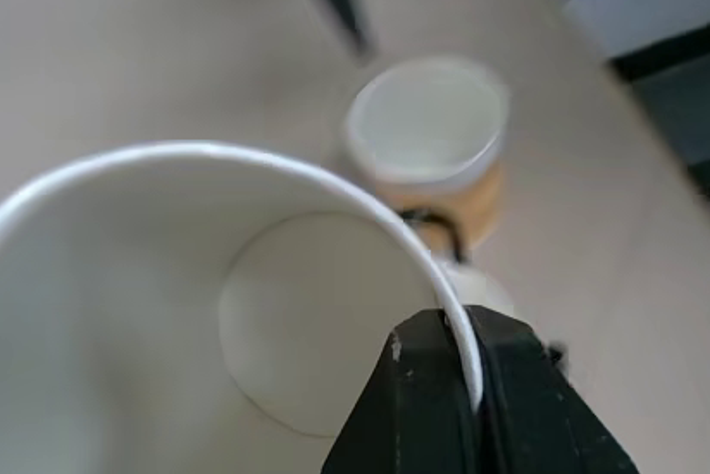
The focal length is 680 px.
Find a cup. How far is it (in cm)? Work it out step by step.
Location: (428, 121)
Endpoints: (356, 95), (500, 167)
Size in the image = √((500 − 356)² + (167 − 95)²) = 161 px
Real size ≈ 7.6 cm
Depth = focal length × real size ÷ size in the image = 680 × 7.6 ÷ 161 = 32.1 cm
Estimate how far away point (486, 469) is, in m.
0.07
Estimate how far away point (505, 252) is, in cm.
36.3
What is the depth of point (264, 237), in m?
0.14
